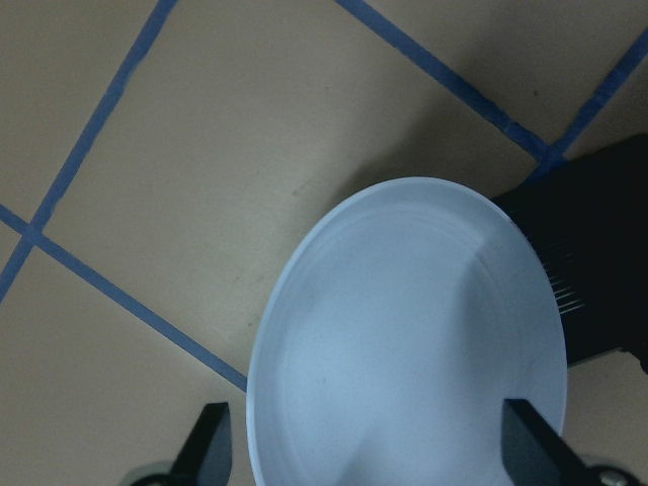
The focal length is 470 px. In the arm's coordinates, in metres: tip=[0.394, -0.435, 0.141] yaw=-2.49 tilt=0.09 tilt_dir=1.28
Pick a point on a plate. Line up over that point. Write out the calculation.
Plate: at (410, 318)
Where the gripper would land: (363, 311)
Error right in the image ≈ 0.028 m
Error up in the image ≈ -0.006 m
Image right, in the arm's axes = (cos(yaw), sin(yaw)) = (cos(-2.49), sin(-2.49)) = (-0.795, -0.606)
Image up, in the arm's axes = (-sin(yaw), cos(yaw)) = (0.606, -0.795)
Move = error right × image right + error up × image up = 0.028 × (-0.795, -0.606) + (-0.006) × (0.606, -0.795) = (-0.026, -0.012) m
New position = tip + move = (0.394, -0.435) + (-0.026, -0.012) = (0.368, -0.447) m
Distance to move = √((-0.026)² + (-0.012)²) = 0.029 m
Lined up to begin with (within 0.02 m)? 0.029 ≥ 0.02, so no
